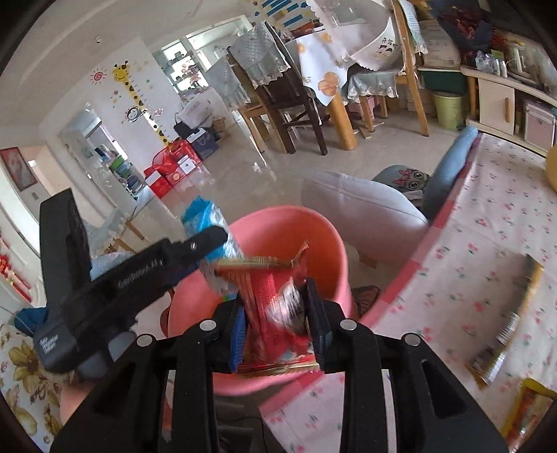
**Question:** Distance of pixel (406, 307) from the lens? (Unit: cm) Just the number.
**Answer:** 16.8

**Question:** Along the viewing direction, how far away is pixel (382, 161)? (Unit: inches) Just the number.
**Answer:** 41.3

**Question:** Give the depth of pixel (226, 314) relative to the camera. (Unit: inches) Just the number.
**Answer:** 3.3

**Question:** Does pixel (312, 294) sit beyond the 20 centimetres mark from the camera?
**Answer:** No

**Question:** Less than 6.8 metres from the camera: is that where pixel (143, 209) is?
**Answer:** Yes

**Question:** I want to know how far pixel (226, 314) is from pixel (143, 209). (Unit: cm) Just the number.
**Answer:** 333.6

